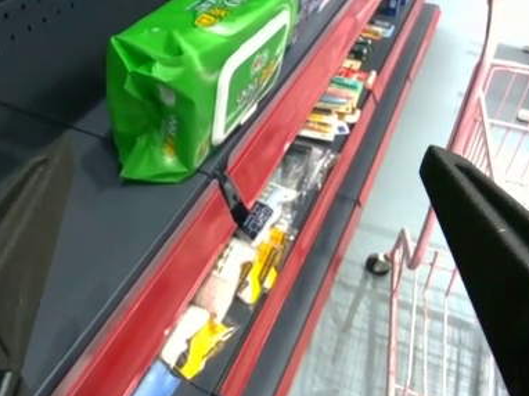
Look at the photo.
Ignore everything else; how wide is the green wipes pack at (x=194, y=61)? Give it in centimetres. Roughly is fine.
roughly 10 centimetres
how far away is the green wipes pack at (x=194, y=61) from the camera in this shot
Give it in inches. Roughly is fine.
roughly 11 inches
